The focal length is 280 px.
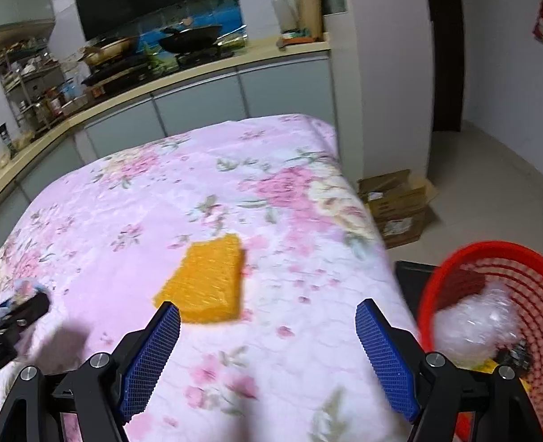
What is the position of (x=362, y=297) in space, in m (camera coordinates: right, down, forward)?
(0.065, 0.054, 0.184)

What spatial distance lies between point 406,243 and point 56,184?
4.012 feet

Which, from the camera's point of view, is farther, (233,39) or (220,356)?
(233,39)

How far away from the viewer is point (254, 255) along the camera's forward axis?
0.23 m

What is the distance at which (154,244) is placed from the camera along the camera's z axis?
0.911 feet

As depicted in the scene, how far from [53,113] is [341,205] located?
154.8 centimetres

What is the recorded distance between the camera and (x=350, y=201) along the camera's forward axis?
0.914 ft

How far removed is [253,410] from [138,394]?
0.10 metres

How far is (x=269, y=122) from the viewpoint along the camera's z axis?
49.5 centimetres

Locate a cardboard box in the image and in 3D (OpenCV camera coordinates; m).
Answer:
(397, 205), at (0.464, -0.063, 0.941)

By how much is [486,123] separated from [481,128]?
3.40 inches

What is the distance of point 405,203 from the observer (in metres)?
0.94

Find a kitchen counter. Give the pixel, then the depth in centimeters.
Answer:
(141,89), 94.6 centimeters

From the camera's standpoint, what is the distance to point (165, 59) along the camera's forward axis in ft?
4.33

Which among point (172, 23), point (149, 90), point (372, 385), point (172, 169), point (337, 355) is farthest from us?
point (172, 23)

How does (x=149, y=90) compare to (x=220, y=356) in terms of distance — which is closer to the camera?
(x=220, y=356)

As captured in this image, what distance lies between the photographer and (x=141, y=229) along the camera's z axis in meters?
0.30

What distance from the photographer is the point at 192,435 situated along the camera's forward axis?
125mm

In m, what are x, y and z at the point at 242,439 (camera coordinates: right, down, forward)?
(-0.016, 0.126, 0.121)
